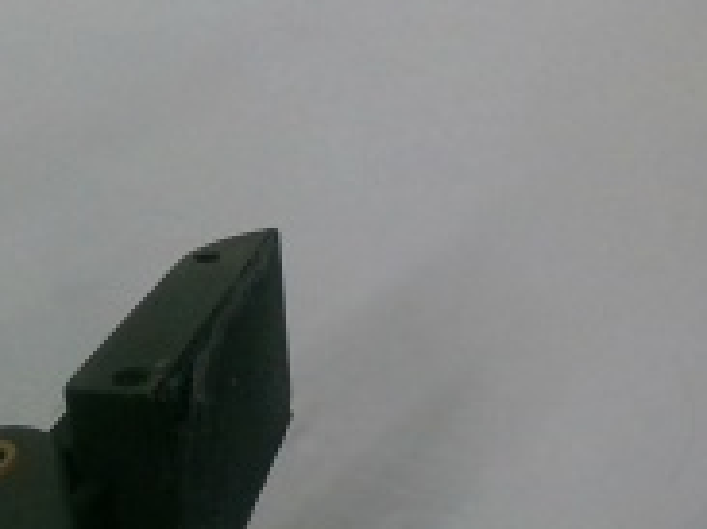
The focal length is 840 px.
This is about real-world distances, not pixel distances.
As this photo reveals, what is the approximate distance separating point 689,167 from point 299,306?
0.349ft

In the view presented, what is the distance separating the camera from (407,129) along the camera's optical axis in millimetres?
198

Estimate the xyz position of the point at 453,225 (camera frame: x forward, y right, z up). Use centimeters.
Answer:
(18.7, 2.3, 0.9)

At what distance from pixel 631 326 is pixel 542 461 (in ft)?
0.129

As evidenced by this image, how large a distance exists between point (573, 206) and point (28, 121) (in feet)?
0.395

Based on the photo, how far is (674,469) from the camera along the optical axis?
0.164 m

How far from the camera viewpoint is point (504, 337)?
17.4 cm

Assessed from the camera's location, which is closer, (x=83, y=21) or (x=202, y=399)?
(x=202, y=399)

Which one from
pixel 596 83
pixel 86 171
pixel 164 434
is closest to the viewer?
pixel 164 434

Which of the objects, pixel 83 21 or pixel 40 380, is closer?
pixel 40 380

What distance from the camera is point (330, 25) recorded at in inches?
8.30

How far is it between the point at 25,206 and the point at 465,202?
0.091m

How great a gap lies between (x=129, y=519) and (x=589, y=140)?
160mm

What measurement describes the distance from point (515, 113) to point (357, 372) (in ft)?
0.264

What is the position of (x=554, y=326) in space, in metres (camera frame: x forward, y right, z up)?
(0.177, 0.044, -0.013)

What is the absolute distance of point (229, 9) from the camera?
0.208 meters

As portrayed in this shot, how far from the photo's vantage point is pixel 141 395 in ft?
0.232

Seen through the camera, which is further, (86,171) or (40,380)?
(86,171)

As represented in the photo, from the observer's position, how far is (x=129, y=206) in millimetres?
178

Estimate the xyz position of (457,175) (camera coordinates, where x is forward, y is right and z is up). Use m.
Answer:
(0.194, 0.025, 0.021)

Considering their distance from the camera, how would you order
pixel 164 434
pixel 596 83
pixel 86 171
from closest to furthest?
pixel 164 434 → pixel 86 171 → pixel 596 83

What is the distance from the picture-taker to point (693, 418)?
0.560 ft

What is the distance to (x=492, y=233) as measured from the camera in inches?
7.36
